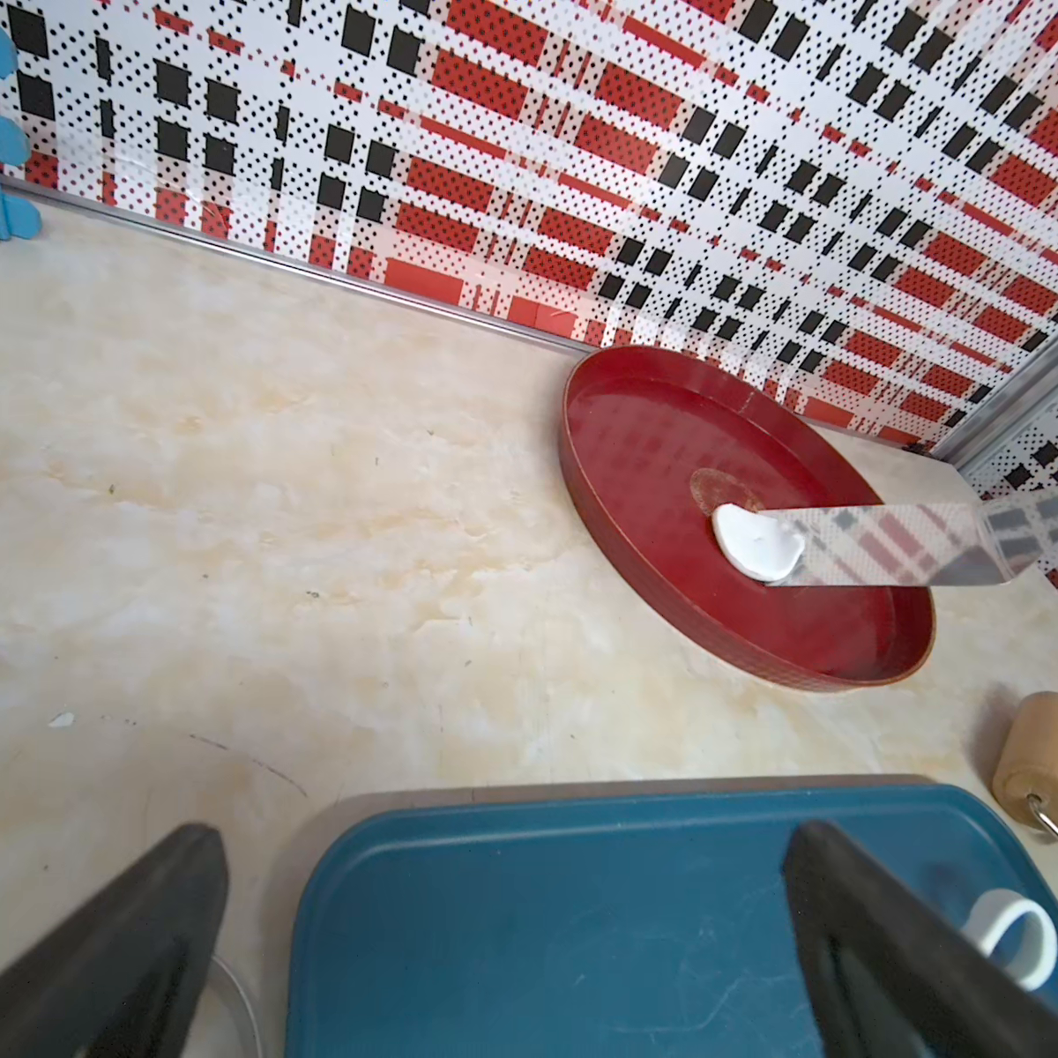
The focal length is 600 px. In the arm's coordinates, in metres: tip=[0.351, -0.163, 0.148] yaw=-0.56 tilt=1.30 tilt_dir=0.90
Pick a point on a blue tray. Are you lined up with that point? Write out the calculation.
Blue tray: pixel (555, 927)
Where the gripper would land if lowered straight down: (340, 1012)
Offset right in the image ≈ 0.073 m
Offset up in the image ≈ 0.027 m
Image right, in the arm's axes = (cos(yaw), sin(yaw)) = (cos(-0.56), sin(-0.56)) = (0.847, -0.531)
Image up, in the arm's axes = (-sin(yaw), cos(yaw)) = (0.531, 0.847)
Move = offset right × image right + offset up × image up = 0.073 × (0.847, -0.531) + 0.027 × (0.531, 0.847) = (0.076, -0.016) m
New position = tip + move = (0.351, -0.163) + (0.076, -0.016) = (0.427, -0.179) m
Length of the move = √(0.076² + (-0.016)²) = 0.078 m
Lined up (within 0.02 m)? 0.078 ≥ 0.02, so no
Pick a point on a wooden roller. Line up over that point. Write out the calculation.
Wooden roller: pixel (1049, 743)
Where the gripper would land if lowered straight down: (340, 1012)
Offset right in the image ≈ 0.391 m
Offset up in the image ≈ 0.137 m
Image right, in the arm's axes = (cos(yaw), sin(yaw)) = (cos(-0.56), sin(-0.56)) = (0.847, -0.531)
Image up, in the arm's axes = (-sin(yaw), cos(yaw)) = (0.531, 0.847)
Move = offset right × image right + offset up × image up = 0.391 × (0.847, -0.531) + 0.137 × (0.531, 0.847) = (0.404, -0.092) m
New position = tip + move = (0.351, -0.163) + (0.404, -0.092) = (0.755, -0.255) m
Length of the move = √(0.404² + (-0.092)²) = 0.414 m
Already lined up (within 0.02 m)? 0.414 ≥ 0.02, so no
